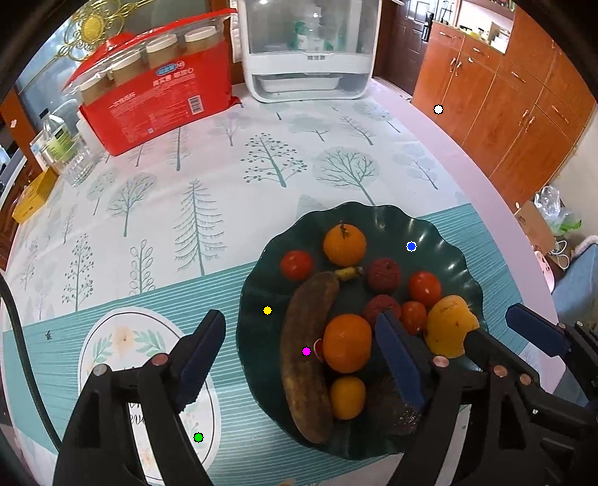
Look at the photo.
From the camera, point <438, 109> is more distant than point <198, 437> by 122 centimetres.
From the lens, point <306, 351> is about 15 centimetres away.
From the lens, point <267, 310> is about 19 centimetres away.
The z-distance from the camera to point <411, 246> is 22 centimetres.
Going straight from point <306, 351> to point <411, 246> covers 15 centimetres.
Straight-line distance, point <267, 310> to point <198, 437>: 14 centimetres.
